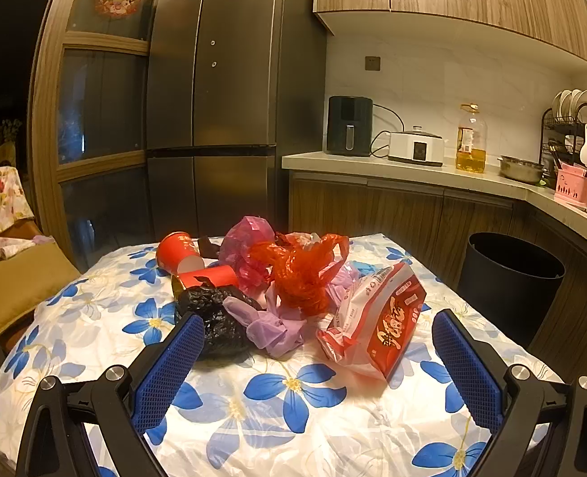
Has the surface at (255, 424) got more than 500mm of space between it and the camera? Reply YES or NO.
NO
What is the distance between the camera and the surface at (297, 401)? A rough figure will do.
244mm
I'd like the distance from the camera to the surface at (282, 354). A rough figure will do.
303mm
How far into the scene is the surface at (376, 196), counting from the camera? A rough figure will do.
1010mm
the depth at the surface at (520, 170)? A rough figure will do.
982mm
